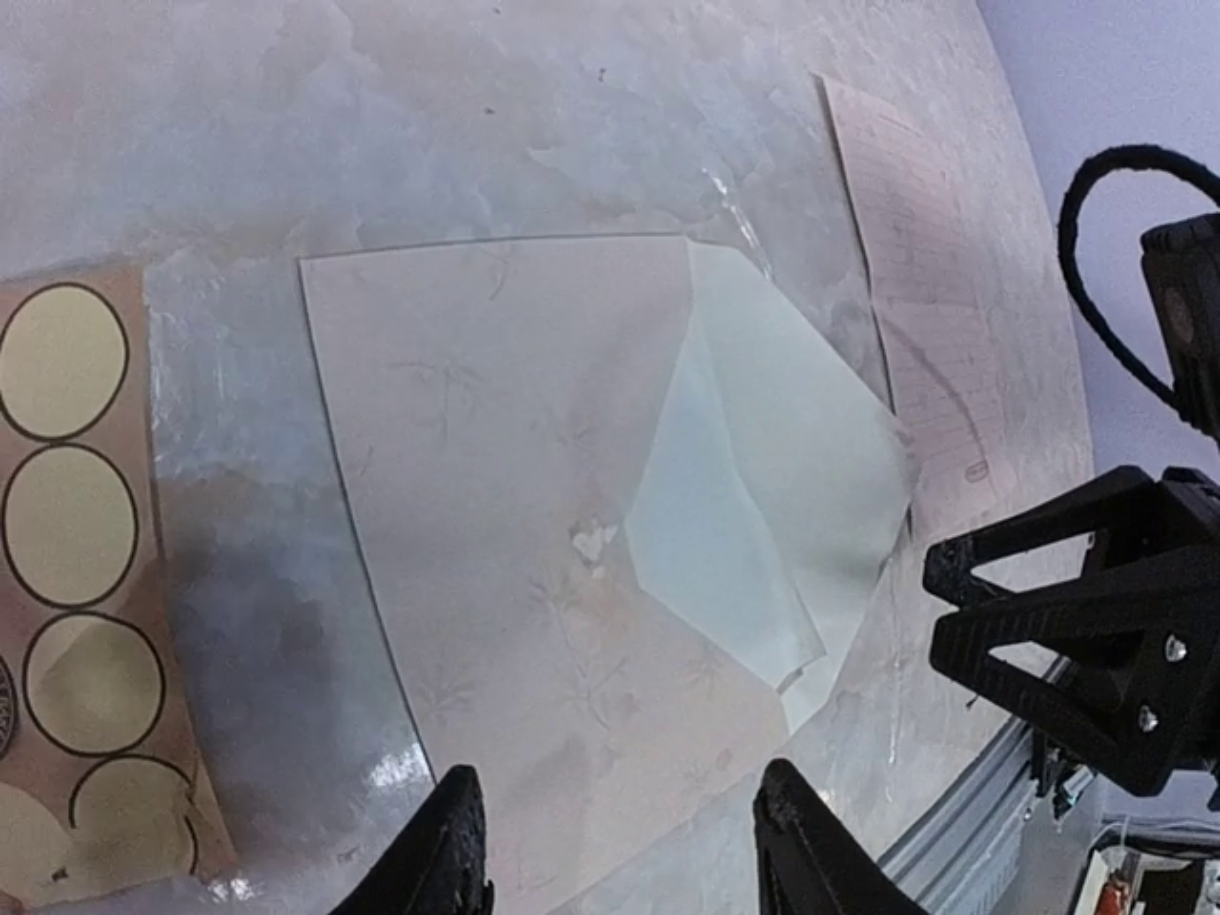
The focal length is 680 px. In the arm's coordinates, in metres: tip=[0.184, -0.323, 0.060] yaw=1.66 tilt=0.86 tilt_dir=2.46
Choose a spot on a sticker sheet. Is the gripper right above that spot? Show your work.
Sticker sheet: pixel (151, 574)
Spot straight below the gripper: (461, 719)
Error right in the picture ≈ -0.064 m
Error up in the picture ≈ 0.033 m
Picture right, in the arm's axes = (cos(yaw), sin(yaw)) = (cos(1.66), sin(1.66)) = (-0.089, 0.996)
Picture up, in the arm's axes = (-sin(yaw), cos(yaw)) = (-0.996, -0.089)
Move = error right × picture right + error up × picture up = -0.064 × (-0.089, 0.996) + 0.033 × (-0.996, -0.089) = (-0.027, -0.067) m
Target = tip + move = (0.184, -0.323) + (-0.027, -0.067) = (0.157, -0.390) m
Length of the move = √((-0.027)² + (-0.067)²) = 0.072 m
Lined up (within 0.02 m)? 0.072 ≥ 0.02, so no
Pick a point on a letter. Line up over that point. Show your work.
Letter: pixel (935, 325)
Spot straight below the gripper: (461, 719)
Error right in the picture ≈ 0.240 m
Error up in the picture ≈ 0.135 m
Picture right, in the arm's axes = (cos(yaw), sin(yaw)) = (cos(1.66), sin(1.66)) = (-0.089, 0.996)
Picture up, in the arm's axes = (-sin(yaw), cos(yaw)) = (-0.996, -0.089)
Move = error right × picture right + error up × picture up = 0.240 × (-0.089, 0.996) + 0.135 × (-0.996, -0.089) = (-0.156, 0.227) m
Target = tip + move = (0.184, -0.323) + (-0.156, 0.227) = (0.028, -0.096) m
Length of the move = √((-0.156)² + 0.227²) = 0.275 m
Lined up before moving (within 0.02 m)? 0.275 ≥ 0.02, so no
